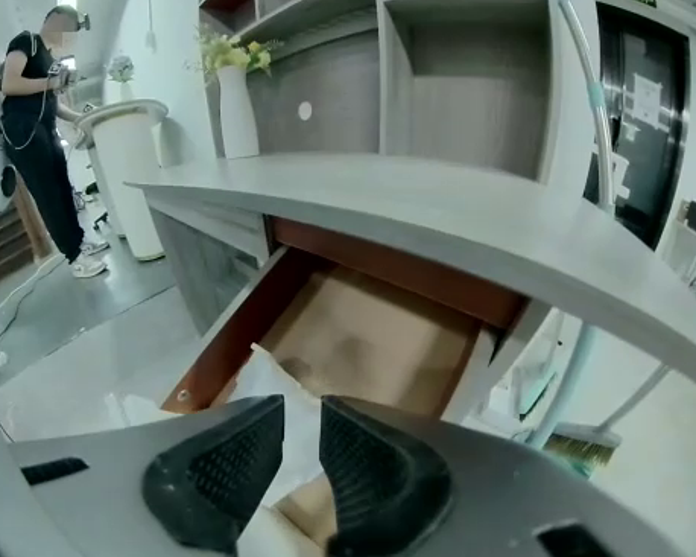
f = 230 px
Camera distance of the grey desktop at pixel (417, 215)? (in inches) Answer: 3.3 inches
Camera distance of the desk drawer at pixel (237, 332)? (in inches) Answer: 7.5 inches
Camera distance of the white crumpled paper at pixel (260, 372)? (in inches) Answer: 7.2 inches
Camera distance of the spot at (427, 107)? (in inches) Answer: 15.7 inches
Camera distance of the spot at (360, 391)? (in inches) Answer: 7.1 inches
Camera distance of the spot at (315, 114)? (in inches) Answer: 21.2 inches
